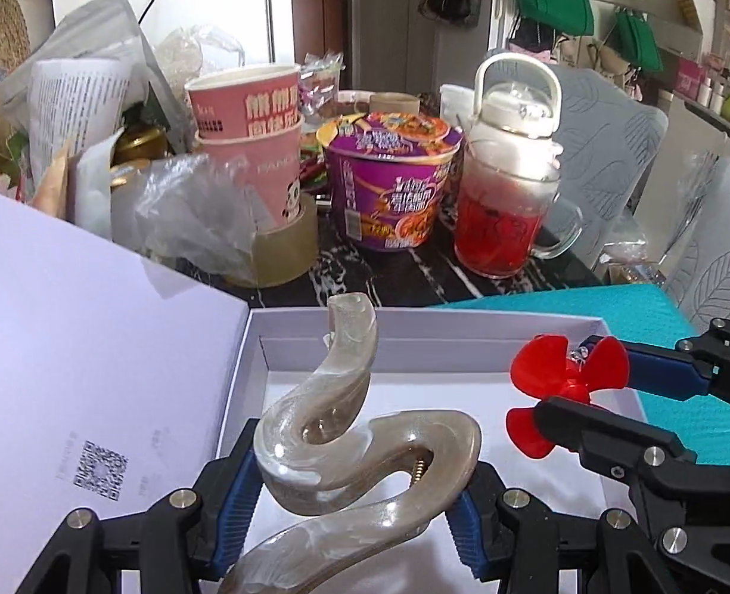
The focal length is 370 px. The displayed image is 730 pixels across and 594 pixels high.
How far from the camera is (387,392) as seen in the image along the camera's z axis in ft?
0.721

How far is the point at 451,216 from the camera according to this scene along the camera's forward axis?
15.94 inches

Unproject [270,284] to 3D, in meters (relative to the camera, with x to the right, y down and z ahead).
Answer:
(-0.081, -0.012, 0.308)

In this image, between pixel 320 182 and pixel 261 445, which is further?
pixel 320 182

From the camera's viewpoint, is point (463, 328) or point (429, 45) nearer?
point (463, 328)

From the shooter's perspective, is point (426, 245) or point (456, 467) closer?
point (456, 467)

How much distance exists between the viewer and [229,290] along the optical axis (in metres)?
0.303

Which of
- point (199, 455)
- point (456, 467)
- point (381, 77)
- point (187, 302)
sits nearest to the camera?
point (456, 467)

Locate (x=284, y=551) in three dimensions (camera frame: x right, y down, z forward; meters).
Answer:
(-0.018, 0.059, 0.069)

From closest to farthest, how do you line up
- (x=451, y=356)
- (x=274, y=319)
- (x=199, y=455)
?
(x=199, y=455) → (x=274, y=319) → (x=451, y=356)

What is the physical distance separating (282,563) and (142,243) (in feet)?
0.567

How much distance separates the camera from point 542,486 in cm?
17.6

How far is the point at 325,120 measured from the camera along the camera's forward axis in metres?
0.565

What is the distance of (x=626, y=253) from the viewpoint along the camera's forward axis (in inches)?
48.63

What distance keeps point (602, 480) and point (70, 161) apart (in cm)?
40.5

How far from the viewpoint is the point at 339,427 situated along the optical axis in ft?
0.340

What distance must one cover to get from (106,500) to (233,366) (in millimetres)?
88

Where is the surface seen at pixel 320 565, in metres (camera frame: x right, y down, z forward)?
(-0.010, 0.062, 0.068)

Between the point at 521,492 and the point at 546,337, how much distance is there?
5.6 centimetres

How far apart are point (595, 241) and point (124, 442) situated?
2.138 feet

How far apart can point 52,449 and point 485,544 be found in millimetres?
143

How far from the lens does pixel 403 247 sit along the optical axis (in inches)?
13.80

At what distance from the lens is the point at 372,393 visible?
218 millimetres
